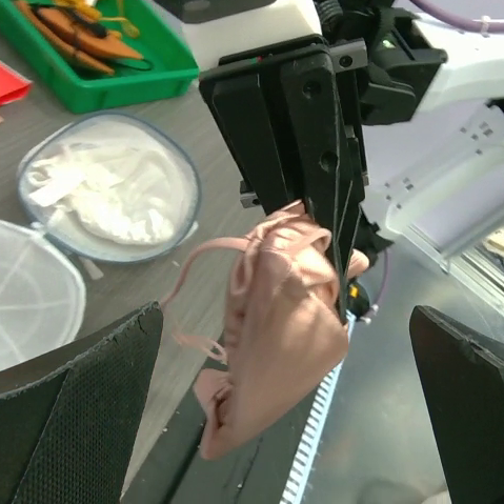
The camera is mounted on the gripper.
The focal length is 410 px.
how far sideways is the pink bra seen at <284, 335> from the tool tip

Left 2 mm

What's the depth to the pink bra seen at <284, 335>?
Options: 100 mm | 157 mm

157 mm

